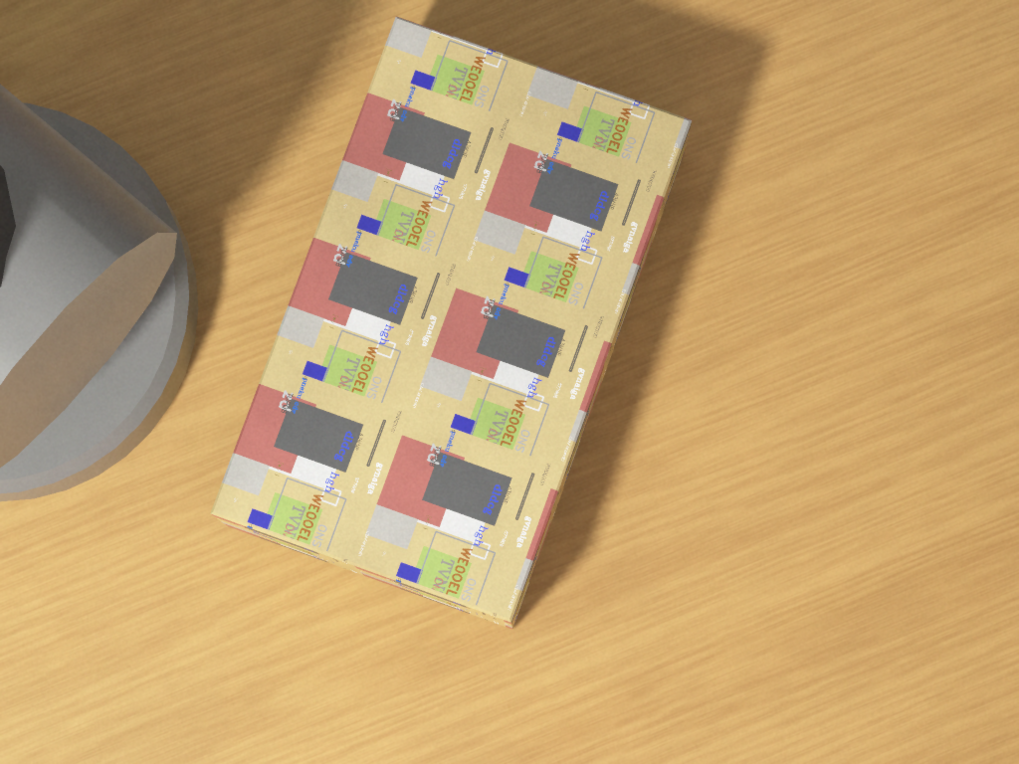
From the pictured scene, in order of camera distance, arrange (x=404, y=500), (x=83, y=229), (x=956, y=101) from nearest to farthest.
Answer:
(x=83, y=229)
(x=404, y=500)
(x=956, y=101)

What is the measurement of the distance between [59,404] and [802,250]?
263mm

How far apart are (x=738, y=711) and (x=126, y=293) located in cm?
25.9

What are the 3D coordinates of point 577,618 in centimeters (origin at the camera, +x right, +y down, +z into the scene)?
(2.3, 7.9, 102.5)

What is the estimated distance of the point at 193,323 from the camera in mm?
1026

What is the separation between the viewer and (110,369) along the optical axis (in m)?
1.002

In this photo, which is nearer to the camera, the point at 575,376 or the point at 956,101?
the point at 575,376

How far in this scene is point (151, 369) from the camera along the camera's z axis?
3.286 feet

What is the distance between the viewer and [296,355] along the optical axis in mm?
980

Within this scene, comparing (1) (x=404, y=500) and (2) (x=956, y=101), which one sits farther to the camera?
(2) (x=956, y=101)

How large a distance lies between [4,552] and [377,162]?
186 millimetres

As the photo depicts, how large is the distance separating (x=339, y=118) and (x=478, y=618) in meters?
0.177

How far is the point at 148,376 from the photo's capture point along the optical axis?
1.001 metres

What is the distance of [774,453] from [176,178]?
0.223m

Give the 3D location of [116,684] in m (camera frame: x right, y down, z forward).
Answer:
(-0.131, 0.101, 1.024)

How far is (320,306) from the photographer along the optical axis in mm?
981

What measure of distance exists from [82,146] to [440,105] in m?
0.121

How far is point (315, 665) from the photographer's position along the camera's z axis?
3.361 feet

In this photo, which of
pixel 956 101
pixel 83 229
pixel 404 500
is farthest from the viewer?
pixel 956 101

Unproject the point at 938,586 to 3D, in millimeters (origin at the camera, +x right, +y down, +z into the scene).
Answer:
(144, 68, 1025)

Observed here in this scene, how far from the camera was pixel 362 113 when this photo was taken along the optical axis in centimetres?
98.9

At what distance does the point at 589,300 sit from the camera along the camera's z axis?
98.1cm
